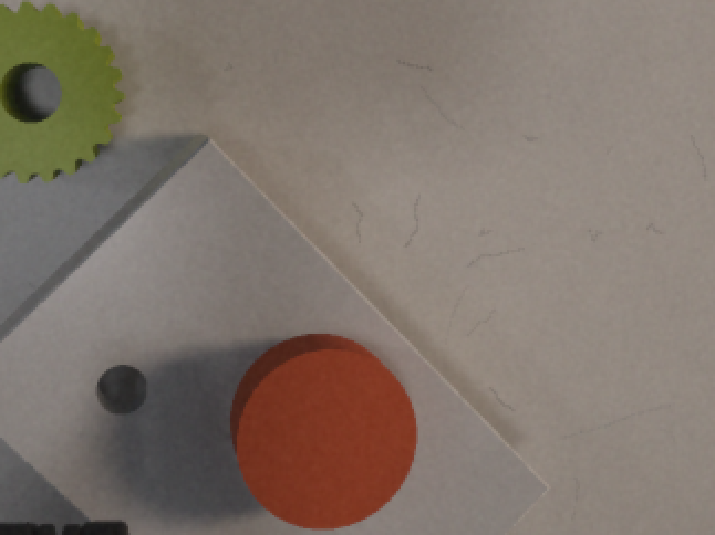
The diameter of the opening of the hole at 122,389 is 0.3 inches.
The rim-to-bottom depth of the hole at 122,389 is 0.3 inches.
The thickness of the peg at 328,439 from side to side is 1.2 inches.
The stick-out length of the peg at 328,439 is 0.5 inches.
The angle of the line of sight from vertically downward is 15 deg.
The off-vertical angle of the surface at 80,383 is 90 deg.
